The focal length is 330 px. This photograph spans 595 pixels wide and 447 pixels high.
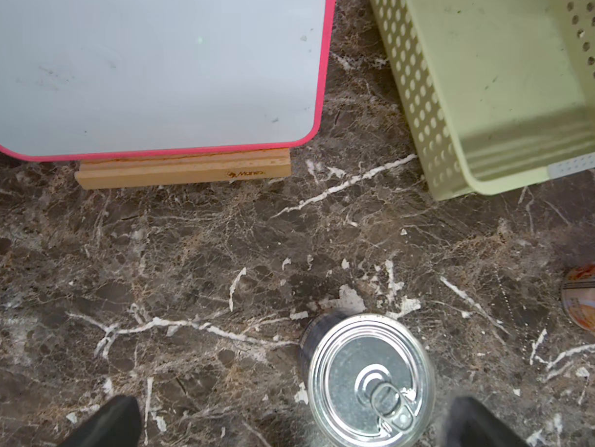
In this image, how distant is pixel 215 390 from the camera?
31.3cm

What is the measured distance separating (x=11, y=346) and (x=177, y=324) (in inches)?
6.19

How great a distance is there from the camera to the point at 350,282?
33.8 centimetres

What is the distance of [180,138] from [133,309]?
0.539 feet

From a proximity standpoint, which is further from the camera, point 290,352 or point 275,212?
point 275,212

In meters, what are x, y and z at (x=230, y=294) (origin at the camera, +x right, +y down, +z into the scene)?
(-0.068, 0.067, 0.330)

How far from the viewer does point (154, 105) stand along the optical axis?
0.253 metres

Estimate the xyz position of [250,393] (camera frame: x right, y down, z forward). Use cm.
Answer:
(-4.6, 15.4, 31.4)

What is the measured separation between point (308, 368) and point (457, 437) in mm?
132

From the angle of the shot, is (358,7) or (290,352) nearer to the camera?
(290,352)

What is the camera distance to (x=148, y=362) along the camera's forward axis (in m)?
0.314

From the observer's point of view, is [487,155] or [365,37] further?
[365,37]

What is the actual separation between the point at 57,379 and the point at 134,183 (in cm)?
19.1

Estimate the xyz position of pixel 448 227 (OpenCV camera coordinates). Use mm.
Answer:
(161, 5, 354)

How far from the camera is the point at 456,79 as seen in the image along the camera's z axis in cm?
37.1

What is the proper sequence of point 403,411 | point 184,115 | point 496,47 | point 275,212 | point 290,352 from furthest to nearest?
1. point 496,47
2. point 275,212
3. point 290,352
4. point 184,115
5. point 403,411

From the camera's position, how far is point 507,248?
13.90 inches

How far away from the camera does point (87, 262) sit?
12.90 inches

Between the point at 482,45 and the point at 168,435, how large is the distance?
50.3cm

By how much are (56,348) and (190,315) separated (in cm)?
12.9

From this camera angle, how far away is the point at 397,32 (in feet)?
1.095

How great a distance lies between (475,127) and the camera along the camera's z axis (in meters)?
0.366

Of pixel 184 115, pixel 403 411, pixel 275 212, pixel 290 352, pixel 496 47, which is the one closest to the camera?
pixel 403 411
